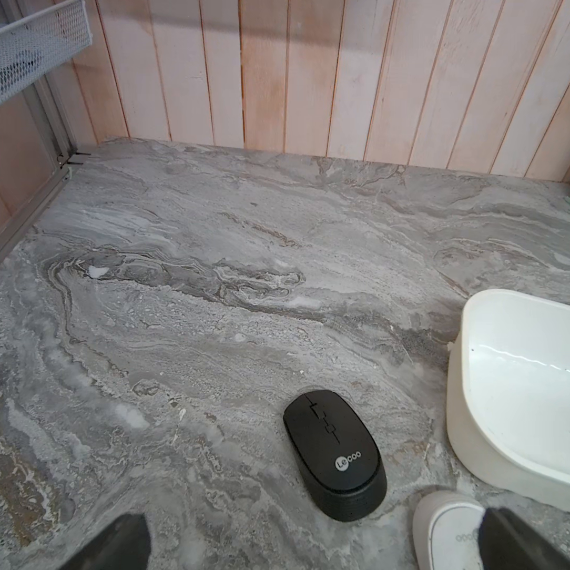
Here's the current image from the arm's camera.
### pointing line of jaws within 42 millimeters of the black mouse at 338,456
No

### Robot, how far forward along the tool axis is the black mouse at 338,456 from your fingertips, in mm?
118 millimeters

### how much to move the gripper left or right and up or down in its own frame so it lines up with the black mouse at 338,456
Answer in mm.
17 millimeters to the right / 101 millimeters down

